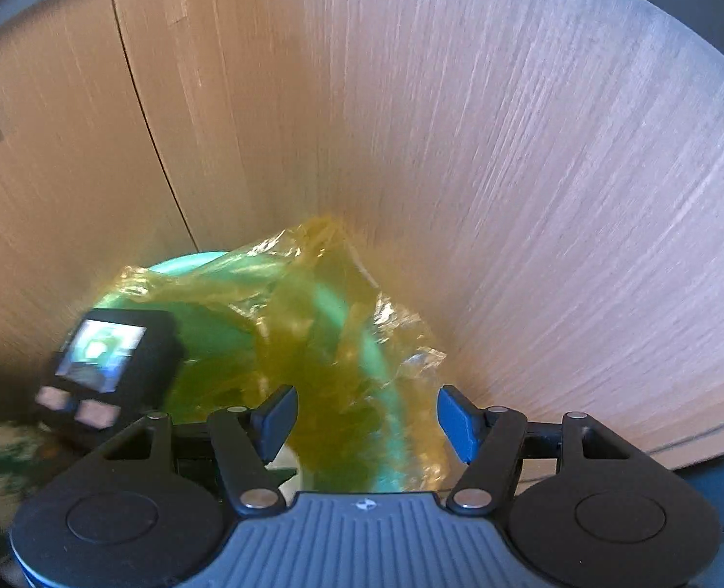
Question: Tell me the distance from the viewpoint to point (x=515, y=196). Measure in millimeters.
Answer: Approximately 131 mm

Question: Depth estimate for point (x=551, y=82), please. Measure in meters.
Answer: Approximately 0.090 m

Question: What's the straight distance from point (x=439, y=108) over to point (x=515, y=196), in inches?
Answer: Approximately 1.8 in

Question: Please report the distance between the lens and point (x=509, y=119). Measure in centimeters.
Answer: Approximately 11.1 cm

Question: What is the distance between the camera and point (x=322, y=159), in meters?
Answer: Approximately 0.201 m

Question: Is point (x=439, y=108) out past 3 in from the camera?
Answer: Yes

